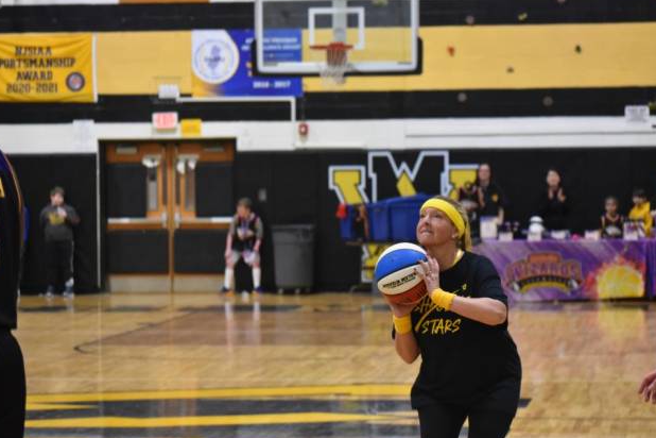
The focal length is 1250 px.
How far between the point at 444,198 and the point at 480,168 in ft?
56.1

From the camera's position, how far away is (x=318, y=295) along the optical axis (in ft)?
81.1

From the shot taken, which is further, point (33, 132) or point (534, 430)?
point (33, 132)

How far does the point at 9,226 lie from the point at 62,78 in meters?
21.1

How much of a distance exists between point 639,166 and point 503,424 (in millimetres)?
18930

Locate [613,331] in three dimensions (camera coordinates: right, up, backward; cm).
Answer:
(385, -151, -1691)

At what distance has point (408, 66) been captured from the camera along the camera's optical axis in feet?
66.7

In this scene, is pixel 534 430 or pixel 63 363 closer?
pixel 534 430

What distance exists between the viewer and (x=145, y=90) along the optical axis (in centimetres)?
2536

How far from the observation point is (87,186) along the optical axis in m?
25.6

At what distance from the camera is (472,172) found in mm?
24603

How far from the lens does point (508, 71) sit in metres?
24.5

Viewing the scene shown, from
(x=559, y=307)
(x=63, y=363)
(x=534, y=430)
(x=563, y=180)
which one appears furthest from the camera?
(x=563, y=180)

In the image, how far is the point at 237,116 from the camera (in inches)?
995

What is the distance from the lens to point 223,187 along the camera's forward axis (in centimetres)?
2568

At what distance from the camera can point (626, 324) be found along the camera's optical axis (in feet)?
58.3

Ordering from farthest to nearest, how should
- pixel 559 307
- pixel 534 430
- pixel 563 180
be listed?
pixel 563 180 → pixel 559 307 → pixel 534 430

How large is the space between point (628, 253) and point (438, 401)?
15.9 meters

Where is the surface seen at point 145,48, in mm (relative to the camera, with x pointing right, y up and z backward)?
(-3684, 3448, -25356)

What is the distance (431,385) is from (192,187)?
65.2ft

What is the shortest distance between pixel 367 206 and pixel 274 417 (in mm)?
13189

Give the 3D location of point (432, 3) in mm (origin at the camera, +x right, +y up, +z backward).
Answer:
(2062, 4240, -24702)
